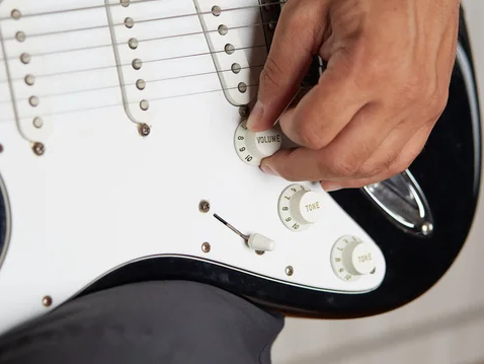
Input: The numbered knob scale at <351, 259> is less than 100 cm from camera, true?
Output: yes
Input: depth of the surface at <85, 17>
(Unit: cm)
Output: 43.1 cm
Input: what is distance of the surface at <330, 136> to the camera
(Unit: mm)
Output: 431 mm
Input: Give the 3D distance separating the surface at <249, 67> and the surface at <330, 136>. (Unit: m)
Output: 0.063 m
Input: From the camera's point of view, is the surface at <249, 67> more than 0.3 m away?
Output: yes
